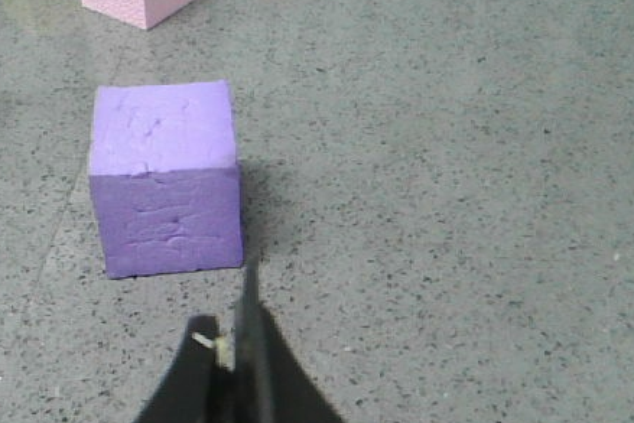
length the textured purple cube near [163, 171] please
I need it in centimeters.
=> 8.0
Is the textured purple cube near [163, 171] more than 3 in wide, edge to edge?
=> No
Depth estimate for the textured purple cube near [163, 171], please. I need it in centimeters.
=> 27.0
